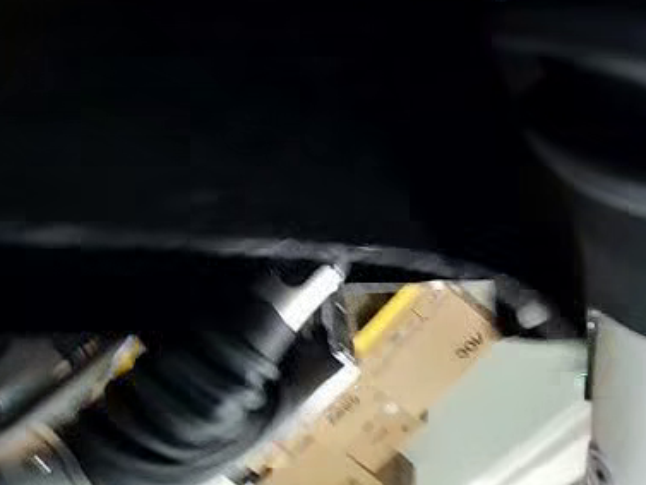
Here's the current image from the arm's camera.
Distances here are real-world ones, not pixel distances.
How far is it from the spot at pixel <0, 2> over to the spot at pixel <163, 228>? -> I get 4.8 cm.
What distance is the spot at pixel <619, 316> from the camera at? -> Around 8.9 cm.
Estimate, in the real 3D scene, the distance from the spot at pixel <612, 86> to the spot at pixel <24, 41>. -> Approximately 9.9 cm.
What's the difference between how far the spot at pixel <0, 2> is and how far the spot at pixel <612, 86> is from the camera? -> 4.2 cm farther.
Which sits closer to the camera, the spot at pixel <513, 43> or the spot at pixel <163, 228>, in this frame? -> The spot at pixel <513, 43>, I think.
Give the 3D distance separating the spot at pixel <619, 316> and the spot at pixel <593, 312>. -> About 0.8 cm.
Range to the spot at pixel <24, 41>? -> It's roughly 10.4 cm from the lens.
